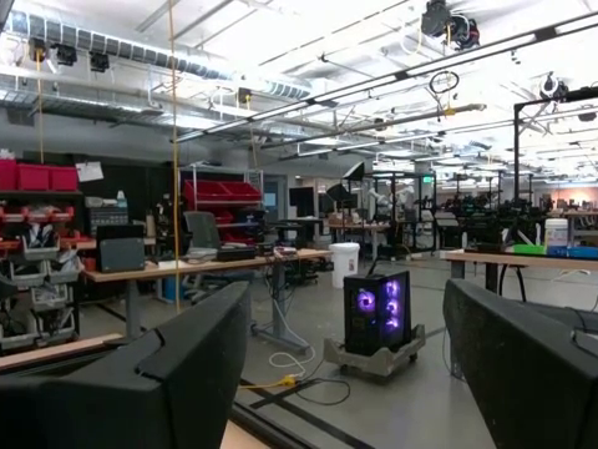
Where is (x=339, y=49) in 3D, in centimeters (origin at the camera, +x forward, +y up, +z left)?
(370.8, 161.7, -37.6)

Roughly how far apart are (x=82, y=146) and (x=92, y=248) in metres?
2.818

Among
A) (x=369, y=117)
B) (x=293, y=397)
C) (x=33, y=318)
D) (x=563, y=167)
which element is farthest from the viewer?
(x=369, y=117)

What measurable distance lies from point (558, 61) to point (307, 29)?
240.8 cm

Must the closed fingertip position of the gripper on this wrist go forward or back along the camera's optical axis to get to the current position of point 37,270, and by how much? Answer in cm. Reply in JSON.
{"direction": "forward", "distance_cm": 169.7}

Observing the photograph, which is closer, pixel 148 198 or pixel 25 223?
pixel 25 223

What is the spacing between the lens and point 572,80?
4014mm

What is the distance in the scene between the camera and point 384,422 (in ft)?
6.020

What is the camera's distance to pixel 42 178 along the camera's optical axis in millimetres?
1886

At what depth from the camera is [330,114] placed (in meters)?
4.928

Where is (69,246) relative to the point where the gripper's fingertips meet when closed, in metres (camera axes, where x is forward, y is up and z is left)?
(1.768, -0.082, 1.079)

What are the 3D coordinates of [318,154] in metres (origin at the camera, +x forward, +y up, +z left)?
(4.933, 0.861, -0.239)

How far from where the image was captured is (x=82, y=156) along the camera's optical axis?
440.1 cm

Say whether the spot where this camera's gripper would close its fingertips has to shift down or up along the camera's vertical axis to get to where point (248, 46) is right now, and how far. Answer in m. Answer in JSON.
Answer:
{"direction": "up", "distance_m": 1.696}

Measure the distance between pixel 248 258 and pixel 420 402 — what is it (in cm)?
130.4

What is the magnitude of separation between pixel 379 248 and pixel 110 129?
3.374m

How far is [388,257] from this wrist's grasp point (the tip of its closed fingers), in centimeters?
477.0

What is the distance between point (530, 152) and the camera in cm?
404.3

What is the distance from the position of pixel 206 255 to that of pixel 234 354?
8.107 ft

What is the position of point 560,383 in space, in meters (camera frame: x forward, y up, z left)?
(0.063, -0.025, -0.042)

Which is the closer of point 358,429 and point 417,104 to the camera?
point 358,429

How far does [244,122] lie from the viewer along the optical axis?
481.8cm

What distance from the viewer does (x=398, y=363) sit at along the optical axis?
7.671 feet

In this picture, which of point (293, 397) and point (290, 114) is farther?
point (290, 114)

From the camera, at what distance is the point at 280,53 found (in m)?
3.900

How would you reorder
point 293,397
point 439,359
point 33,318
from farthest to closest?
point 439,359 > point 293,397 > point 33,318

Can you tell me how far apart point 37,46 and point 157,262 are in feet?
7.872
